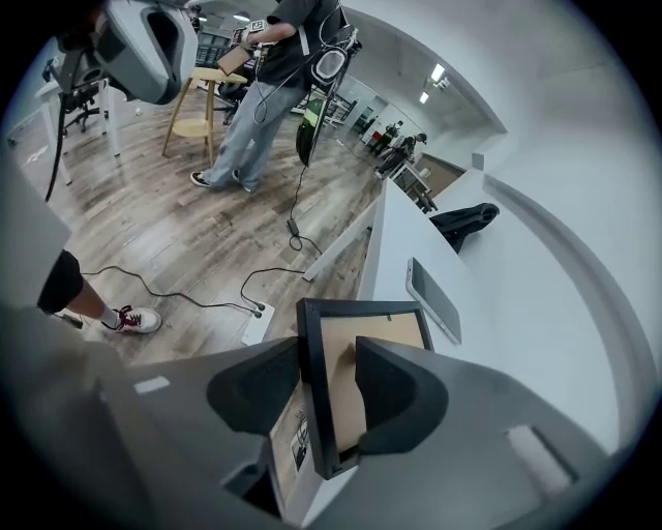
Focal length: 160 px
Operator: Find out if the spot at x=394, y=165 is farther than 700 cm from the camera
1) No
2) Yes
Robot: 1
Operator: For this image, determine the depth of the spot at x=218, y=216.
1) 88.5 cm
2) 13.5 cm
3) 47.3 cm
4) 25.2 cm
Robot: 1
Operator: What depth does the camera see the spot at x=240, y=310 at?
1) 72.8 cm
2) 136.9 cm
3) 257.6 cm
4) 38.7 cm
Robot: 1
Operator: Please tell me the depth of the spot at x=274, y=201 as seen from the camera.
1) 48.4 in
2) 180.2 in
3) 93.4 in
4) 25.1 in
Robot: 1
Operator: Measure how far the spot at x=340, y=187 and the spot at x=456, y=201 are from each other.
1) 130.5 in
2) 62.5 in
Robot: 2
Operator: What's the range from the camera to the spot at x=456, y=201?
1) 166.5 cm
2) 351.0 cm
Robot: 1
